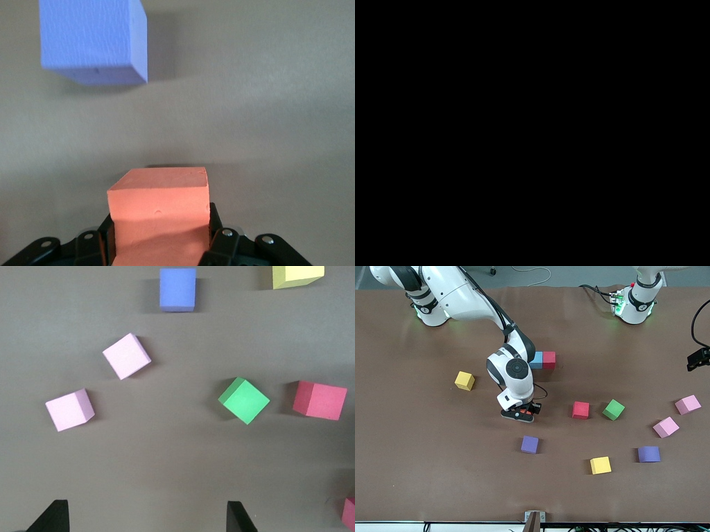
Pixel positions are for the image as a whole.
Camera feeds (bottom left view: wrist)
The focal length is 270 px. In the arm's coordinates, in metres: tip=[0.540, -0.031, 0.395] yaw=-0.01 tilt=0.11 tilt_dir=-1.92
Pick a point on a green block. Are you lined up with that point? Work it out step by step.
Green block: pixel (244, 401)
Spot straight below the gripper: (166, 408)
Error right in the image ≈ 0.145 m
Error up in the image ≈ 0.021 m
Image right, in the arm's axes = (cos(yaw), sin(yaw)) = (cos(-0.01), sin(-0.01)) = (1.000, -0.010)
Image up, in the arm's axes = (-sin(yaw), cos(yaw)) = (0.010, 1.000)
Move = error right · image right + error up · image up = 0.145 · (1.000, -0.010) + 0.021 · (0.010, 1.000) = (0.145, 0.020) m
New position = tip + move = (0.540, -0.031) + (0.145, 0.020) = (0.685, -0.011) m
Length of the move = √(0.145² + 0.020²) = 0.146 m
Lined up (within 0.02 m)? 0.146 ≥ 0.02, so no
